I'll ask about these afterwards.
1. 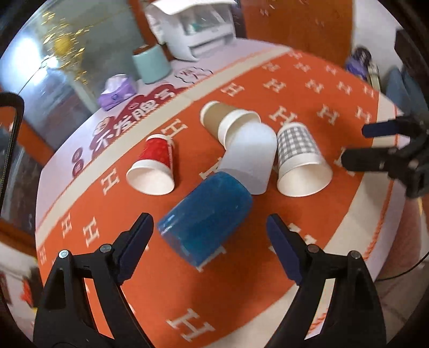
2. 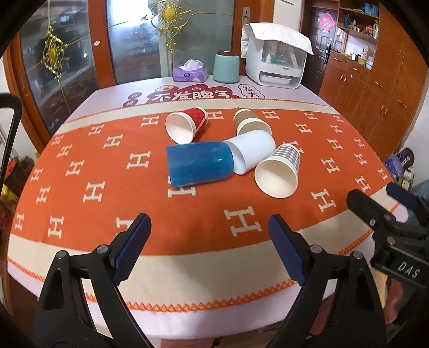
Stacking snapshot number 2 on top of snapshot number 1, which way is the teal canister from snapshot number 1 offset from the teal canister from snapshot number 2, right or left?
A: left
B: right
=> A
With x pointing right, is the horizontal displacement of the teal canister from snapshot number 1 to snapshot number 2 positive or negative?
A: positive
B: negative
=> A
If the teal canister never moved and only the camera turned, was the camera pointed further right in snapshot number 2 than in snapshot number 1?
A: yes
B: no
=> B
